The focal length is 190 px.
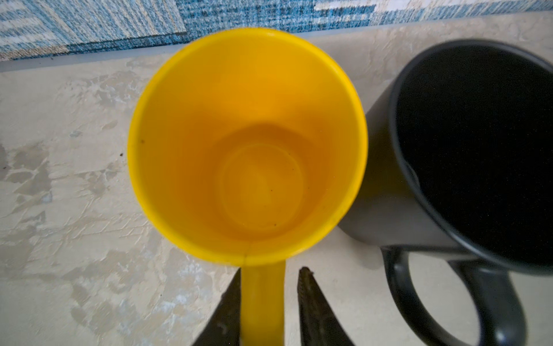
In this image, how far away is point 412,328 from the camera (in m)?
0.109

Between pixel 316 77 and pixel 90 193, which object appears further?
pixel 90 193

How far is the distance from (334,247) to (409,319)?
0.180 ft

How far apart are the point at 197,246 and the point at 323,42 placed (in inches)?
8.41

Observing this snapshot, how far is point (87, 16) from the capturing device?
0.190 m

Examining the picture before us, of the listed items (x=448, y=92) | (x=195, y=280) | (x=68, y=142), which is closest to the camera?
(x=448, y=92)

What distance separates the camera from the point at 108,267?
146 mm

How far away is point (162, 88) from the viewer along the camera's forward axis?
7.1 cm

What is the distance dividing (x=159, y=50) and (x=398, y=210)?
24.8cm

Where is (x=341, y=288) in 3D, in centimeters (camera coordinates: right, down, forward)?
(5.0, 8.1, 14.2)

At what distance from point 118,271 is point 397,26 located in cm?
33.2

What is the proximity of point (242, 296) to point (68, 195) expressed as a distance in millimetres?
185

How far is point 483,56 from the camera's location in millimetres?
81

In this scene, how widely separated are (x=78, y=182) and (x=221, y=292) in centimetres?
14.7

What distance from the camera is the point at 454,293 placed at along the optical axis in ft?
0.465

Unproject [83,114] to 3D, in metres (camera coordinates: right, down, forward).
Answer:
(-0.174, -0.048, 0.179)

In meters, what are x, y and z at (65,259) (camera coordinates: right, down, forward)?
(-0.158, 0.063, 0.148)

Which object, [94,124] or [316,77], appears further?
[94,124]

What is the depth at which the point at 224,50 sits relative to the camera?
0.076 meters

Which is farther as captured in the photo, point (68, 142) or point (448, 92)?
point (68, 142)

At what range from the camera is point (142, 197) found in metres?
0.060

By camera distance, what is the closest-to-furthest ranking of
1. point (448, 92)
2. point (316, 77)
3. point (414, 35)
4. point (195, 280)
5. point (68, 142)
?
point (316, 77) < point (448, 92) < point (195, 280) < point (68, 142) < point (414, 35)

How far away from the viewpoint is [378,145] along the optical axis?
7.4cm
